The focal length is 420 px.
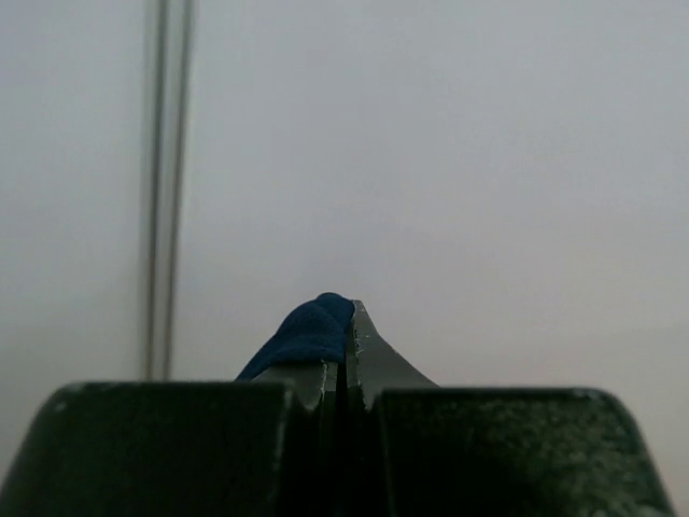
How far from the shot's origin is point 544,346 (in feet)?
1.46

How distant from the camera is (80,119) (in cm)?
36.7

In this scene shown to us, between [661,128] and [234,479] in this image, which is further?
[661,128]

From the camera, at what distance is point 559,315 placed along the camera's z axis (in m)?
0.43

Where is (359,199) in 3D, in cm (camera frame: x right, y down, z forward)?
(1.2, -5.8, 41.8)

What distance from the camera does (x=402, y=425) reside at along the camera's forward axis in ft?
0.10

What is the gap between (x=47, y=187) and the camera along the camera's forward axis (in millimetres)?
381

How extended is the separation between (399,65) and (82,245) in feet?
1.15

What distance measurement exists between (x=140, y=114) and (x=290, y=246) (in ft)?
0.62

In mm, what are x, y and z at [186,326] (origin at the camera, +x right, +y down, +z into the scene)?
(-198, 85, 516)

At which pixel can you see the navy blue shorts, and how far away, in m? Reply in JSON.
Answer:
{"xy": [307, 327], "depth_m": 0.111}

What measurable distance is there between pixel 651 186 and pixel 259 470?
1.466 ft

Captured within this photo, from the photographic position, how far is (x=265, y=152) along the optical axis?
1.360ft

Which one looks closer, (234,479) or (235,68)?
(234,479)

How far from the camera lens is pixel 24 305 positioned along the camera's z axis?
16.44 inches

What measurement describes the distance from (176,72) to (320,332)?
366 millimetres

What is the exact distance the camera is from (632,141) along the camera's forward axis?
36.1cm

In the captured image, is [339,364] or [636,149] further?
[636,149]
